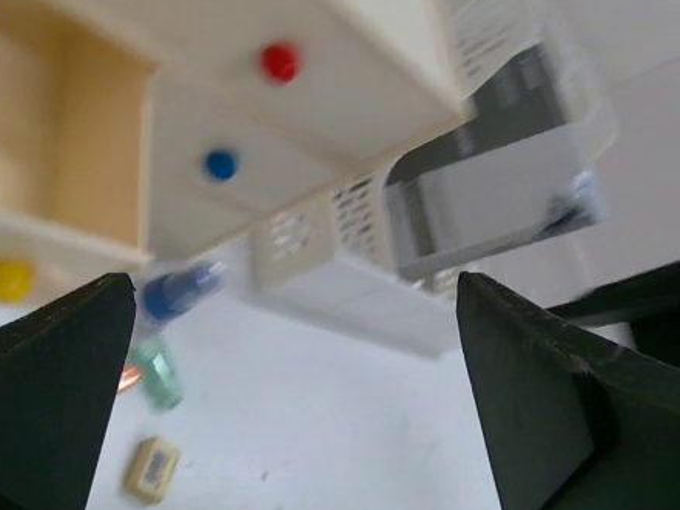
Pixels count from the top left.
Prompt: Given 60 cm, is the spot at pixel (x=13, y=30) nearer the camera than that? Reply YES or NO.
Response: YES

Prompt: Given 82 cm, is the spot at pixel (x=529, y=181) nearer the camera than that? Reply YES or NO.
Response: YES

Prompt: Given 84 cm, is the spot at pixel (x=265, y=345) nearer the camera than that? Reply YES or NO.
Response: YES

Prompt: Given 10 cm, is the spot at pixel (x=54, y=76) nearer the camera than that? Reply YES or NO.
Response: NO

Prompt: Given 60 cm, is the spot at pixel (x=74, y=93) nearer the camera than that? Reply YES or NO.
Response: YES

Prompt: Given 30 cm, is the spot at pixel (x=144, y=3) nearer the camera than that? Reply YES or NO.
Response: YES

